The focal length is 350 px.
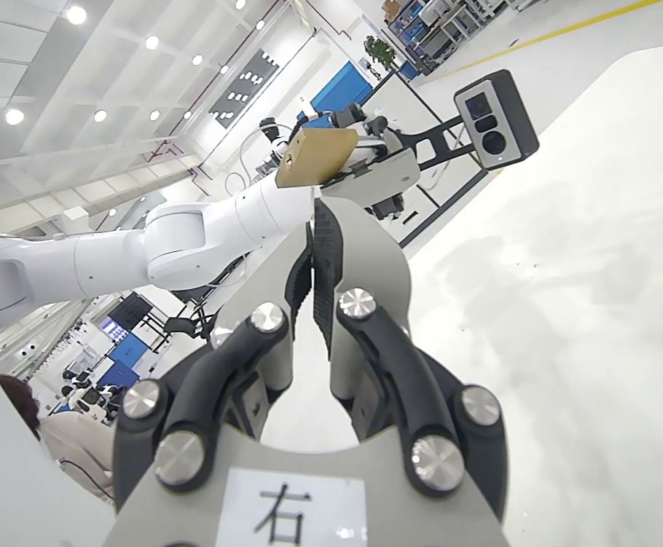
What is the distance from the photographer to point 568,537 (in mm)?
225

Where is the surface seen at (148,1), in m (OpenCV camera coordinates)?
(-2.079, -3.128, 3.351)

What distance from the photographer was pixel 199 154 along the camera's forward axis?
19.366 ft

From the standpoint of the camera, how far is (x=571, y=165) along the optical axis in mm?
443

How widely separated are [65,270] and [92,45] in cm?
443.8

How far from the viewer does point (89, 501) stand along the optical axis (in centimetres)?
34.8

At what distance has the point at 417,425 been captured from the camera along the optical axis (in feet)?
0.225

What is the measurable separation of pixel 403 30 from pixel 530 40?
234.1cm

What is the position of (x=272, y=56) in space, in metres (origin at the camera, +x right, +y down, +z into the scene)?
(-0.976, -3.755, 5.513)

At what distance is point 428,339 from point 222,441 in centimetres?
41.4

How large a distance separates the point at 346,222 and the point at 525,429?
26.6 cm

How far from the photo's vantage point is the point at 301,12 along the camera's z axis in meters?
5.223

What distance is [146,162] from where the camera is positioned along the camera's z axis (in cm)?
574.3

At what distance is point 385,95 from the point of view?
185.5 centimetres

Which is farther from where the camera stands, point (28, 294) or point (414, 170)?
point (28, 294)

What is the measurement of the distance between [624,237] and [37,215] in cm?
585.8

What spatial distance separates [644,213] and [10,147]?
5.302 meters

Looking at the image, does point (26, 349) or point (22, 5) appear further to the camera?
point (26, 349)

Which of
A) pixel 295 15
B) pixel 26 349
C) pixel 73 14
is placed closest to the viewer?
pixel 73 14

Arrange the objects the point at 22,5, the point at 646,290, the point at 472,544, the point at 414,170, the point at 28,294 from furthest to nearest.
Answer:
the point at 22,5 > the point at 28,294 > the point at 646,290 > the point at 414,170 > the point at 472,544

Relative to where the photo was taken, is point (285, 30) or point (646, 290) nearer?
point (646, 290)

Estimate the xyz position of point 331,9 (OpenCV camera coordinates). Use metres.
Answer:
(0.045, -4.406, 5.266)

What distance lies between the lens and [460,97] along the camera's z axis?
0.820 ft
